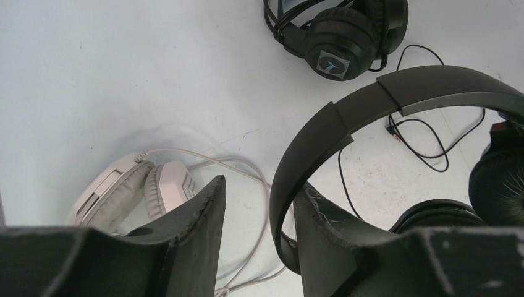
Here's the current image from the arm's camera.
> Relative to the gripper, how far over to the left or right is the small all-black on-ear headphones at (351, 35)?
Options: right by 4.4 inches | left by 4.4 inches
right by 4.4 inches
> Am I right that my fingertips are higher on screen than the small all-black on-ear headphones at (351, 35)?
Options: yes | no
no
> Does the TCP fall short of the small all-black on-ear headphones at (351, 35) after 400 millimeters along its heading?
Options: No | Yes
No
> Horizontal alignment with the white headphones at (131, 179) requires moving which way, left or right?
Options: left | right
left
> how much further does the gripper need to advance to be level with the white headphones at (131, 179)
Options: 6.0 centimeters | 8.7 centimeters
8.7 centimeters
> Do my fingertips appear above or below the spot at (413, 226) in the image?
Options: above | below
above
